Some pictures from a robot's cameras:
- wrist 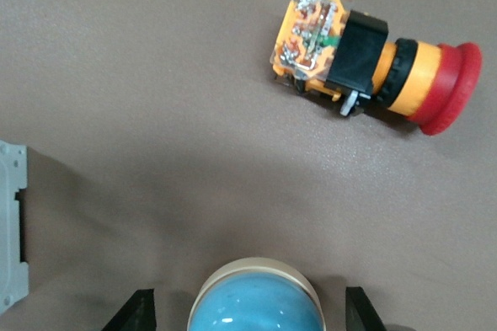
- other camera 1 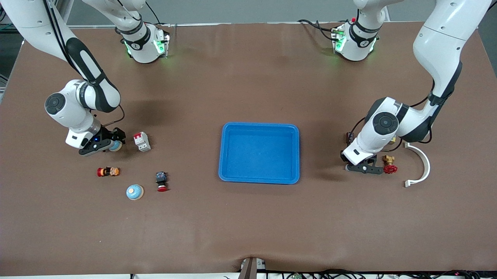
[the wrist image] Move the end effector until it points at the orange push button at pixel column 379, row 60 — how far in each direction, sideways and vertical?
Right 5.3 cm and up 10.8 cm
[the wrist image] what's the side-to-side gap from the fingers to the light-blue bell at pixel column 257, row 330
Right 0.5 cm
